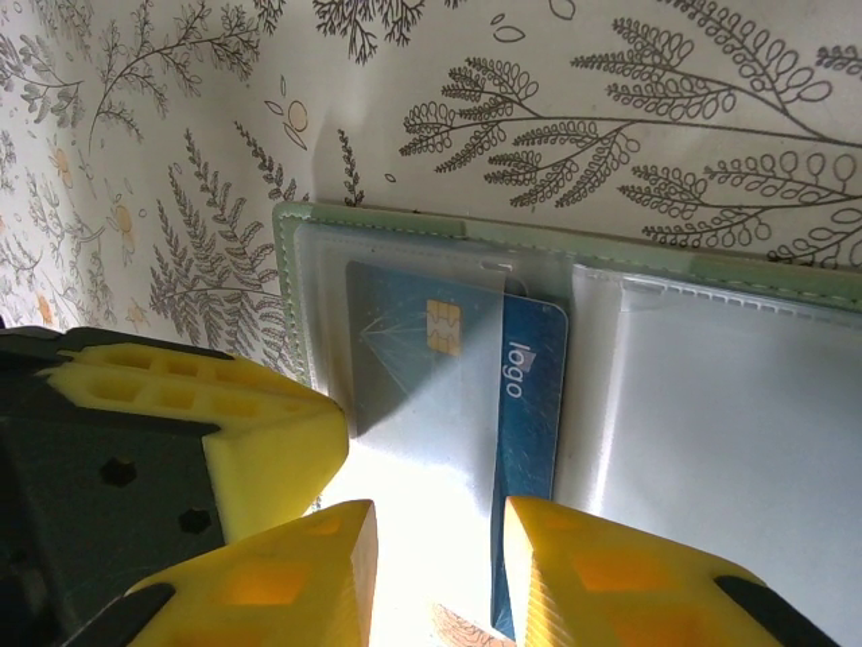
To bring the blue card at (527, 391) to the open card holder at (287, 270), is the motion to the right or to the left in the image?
left

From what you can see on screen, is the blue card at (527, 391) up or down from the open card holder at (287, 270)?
down

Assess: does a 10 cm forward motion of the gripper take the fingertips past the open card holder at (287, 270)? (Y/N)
Y.

